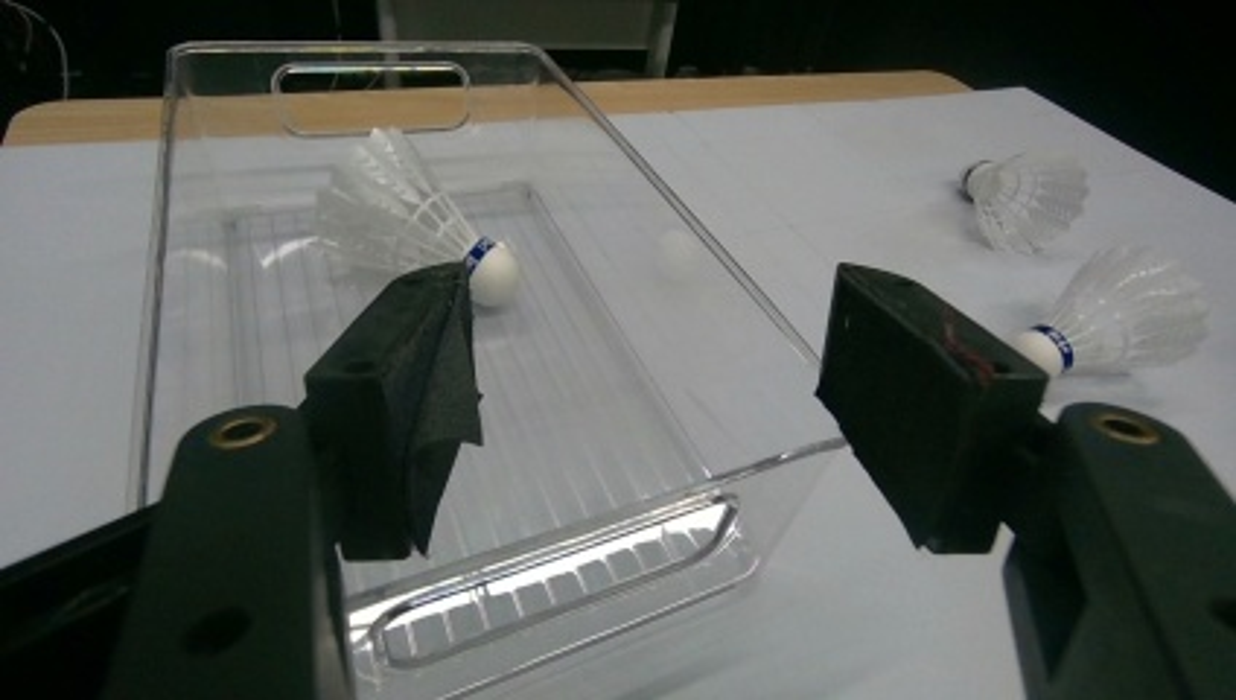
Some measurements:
1. Which side of the image has the white plastic shuttlecock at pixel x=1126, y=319 in it, left or right?
right
2. Suppose a robot must pull the white plastic shuttlecock, not push it, so it lines up with the image centre. Which side of the white plastic shuttlecock should the gripper hold, left or right?
left
